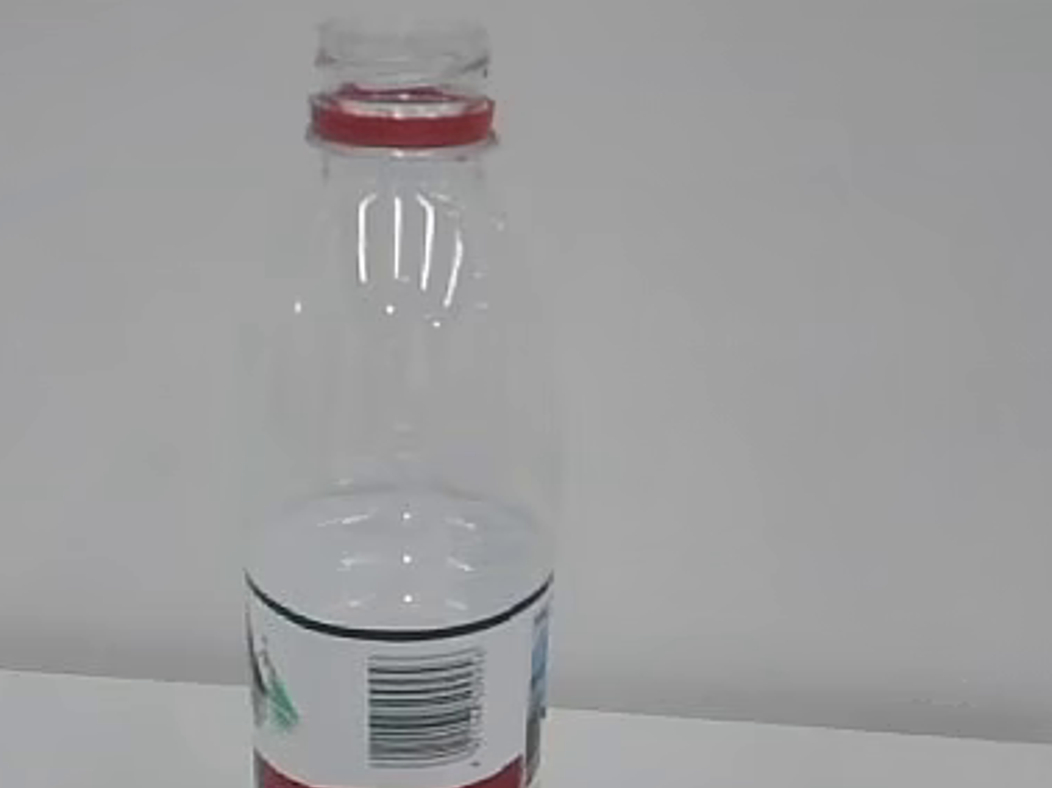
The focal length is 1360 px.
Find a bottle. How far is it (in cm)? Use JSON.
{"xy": [402, 446], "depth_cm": 24.8}
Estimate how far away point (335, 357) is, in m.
0.242
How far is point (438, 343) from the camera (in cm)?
24.4
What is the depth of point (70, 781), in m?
0.419
